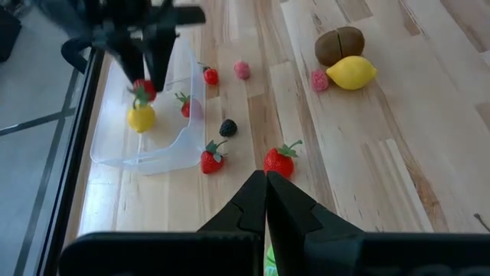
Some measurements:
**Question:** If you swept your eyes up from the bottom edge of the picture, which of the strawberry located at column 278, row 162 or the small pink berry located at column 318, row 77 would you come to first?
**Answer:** the strawberry

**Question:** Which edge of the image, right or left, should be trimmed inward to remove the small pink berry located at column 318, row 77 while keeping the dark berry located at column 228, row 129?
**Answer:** right

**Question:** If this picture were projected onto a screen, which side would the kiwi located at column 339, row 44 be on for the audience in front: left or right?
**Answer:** right

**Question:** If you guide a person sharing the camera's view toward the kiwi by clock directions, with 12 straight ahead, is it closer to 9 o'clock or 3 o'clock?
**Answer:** 3 o'clock

